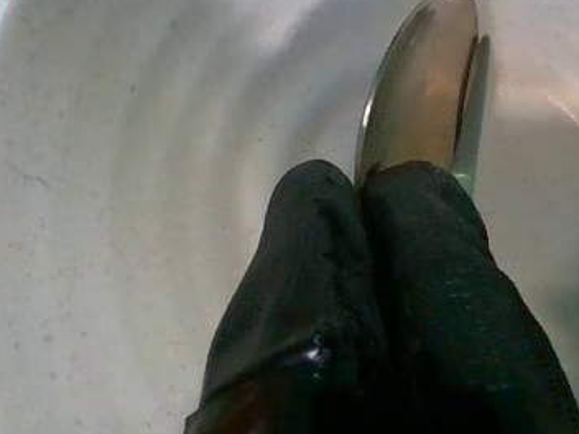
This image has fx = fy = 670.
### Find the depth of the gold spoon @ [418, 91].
12.3 cm

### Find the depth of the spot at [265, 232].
8.8 cm

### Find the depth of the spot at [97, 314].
12.1 cm

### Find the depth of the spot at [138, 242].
12.9 cm

